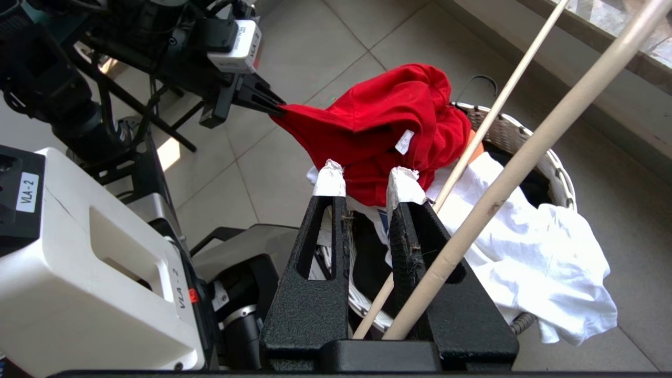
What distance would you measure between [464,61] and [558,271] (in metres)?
0.727

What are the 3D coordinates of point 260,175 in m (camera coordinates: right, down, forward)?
(-0.267, -0.052, 1.183)

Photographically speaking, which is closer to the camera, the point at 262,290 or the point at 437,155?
the point at 437,155

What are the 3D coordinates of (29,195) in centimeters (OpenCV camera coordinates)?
(-28.3, 0.5, 31.3)

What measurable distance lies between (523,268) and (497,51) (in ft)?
2.303

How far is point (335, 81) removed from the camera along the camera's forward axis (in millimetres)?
1159

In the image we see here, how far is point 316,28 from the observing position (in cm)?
131.2

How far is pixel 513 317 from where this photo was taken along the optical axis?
37.8cm

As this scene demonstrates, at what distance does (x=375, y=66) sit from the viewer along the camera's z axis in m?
1.097

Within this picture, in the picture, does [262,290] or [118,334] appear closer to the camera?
[118,334]

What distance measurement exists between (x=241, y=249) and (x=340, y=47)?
2.645 feet

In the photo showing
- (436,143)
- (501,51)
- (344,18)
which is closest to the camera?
(436,143)

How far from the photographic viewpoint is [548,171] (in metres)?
0.453

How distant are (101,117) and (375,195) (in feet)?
1.870

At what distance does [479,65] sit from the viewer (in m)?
0.908

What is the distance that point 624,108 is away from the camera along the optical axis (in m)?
0.595

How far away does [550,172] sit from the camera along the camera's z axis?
17.41 inches
